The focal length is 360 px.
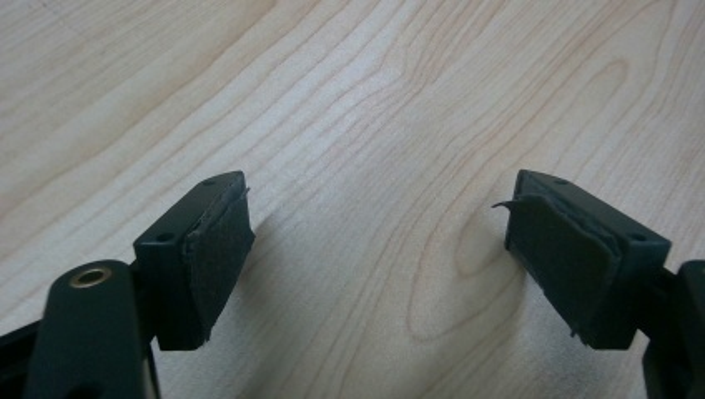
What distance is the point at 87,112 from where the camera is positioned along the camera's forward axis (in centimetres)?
12.3

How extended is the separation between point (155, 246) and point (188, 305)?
0.012 meters

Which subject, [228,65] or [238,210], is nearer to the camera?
[238,210]

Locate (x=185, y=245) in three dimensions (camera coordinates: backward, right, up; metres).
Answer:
(-0.064, -0.030, -0.008)

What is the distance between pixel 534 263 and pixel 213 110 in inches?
4.26

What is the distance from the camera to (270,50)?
0.135 m

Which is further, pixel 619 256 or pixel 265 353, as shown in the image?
pixel 265 353

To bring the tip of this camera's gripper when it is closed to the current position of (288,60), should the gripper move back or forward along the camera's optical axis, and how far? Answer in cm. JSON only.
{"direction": "forward", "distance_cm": 2.0}

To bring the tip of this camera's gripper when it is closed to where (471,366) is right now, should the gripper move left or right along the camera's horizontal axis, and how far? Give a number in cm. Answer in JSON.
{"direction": "right", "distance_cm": 2.0}

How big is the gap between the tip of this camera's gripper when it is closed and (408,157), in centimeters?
2.2

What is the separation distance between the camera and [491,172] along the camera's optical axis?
0.114m

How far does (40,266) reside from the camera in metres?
0.100

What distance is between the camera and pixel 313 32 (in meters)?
0.139

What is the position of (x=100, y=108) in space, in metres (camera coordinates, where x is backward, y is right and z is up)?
(-0.124, -0.087, 0.031)

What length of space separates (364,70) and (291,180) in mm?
51

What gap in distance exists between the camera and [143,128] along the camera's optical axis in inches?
4.73

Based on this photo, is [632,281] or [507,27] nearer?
[632,281]

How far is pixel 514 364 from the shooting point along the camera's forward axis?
0.297 ft

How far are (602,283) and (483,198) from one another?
5.0cm

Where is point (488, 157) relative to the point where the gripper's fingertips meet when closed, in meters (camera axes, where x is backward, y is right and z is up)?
(-0.003, 0.033, 0.020)

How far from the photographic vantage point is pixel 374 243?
104 mm

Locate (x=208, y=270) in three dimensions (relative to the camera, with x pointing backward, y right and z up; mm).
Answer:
(-71, -28, -14)

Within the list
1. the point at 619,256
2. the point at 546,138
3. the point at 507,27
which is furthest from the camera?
the point at 507,27

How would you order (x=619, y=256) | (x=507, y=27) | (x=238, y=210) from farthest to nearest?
(x=507, y=27)
(x=238, y=210)
(x=619, y=256)

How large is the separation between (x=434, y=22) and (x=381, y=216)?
86 millimetres

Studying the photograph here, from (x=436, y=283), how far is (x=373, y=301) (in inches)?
0.72

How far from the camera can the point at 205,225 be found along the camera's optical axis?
7.0cm
